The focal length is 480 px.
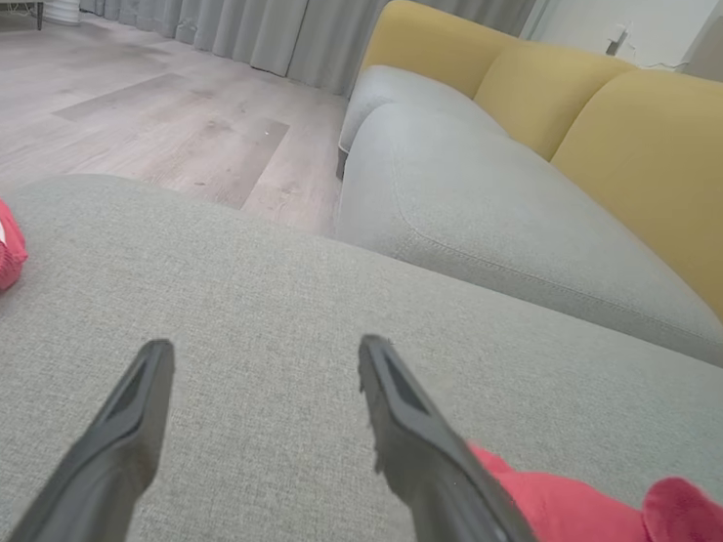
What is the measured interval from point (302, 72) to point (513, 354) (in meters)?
3.697

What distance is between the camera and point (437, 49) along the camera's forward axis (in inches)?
110.03

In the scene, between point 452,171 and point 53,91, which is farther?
point 53,91

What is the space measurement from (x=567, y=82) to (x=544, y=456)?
1.770 metres

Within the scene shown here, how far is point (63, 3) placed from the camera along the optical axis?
105.17 inches

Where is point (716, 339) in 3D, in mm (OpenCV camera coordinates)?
(510, 102, 783)

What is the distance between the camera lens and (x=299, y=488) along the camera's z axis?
20.7cm

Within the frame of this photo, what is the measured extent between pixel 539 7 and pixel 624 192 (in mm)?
2619

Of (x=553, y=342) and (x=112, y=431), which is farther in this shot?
(x=553, y=342)

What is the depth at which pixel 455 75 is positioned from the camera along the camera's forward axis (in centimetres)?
283.0

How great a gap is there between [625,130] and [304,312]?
1.345m

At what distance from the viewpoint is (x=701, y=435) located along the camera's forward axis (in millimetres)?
377

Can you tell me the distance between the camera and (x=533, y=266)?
72.4cm

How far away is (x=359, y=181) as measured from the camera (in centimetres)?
112.8

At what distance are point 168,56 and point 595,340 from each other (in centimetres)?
321.5

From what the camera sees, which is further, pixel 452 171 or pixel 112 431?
pixel 452 171

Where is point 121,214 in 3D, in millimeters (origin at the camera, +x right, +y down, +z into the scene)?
(-196, -48, 368)

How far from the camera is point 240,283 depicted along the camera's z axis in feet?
1.087

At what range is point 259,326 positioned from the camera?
29.4 cm

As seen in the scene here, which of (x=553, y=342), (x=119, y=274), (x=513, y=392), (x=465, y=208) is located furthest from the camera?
(x=465, y=208)

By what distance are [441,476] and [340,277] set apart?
32.6 cm

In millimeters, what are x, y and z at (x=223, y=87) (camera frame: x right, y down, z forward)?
(-779, -1043, 2683)

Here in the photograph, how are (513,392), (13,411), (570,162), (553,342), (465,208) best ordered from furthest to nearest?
(570,162) → (465,208) → (553,342) → (513,392) → (13,411)
